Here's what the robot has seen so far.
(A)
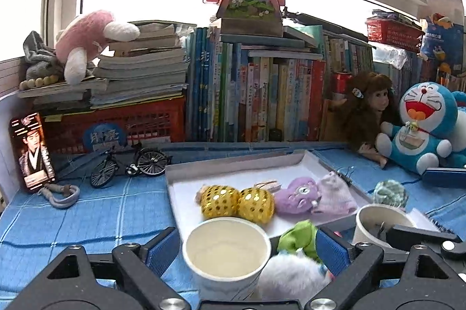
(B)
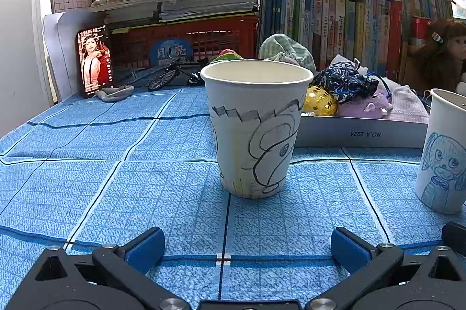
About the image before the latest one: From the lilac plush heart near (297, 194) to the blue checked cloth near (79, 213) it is 356 millimetres.
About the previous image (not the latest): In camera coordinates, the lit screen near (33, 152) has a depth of 389 millimetres.
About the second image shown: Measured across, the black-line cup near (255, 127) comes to 61 millimetres.
